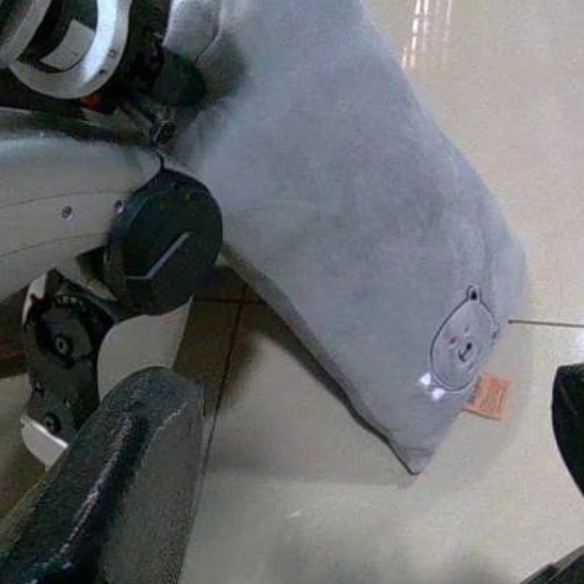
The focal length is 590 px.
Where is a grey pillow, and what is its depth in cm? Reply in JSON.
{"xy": [363, 226], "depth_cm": 40.2}
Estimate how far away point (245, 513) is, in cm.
49.7
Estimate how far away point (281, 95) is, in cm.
35.0
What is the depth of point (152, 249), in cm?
31.6
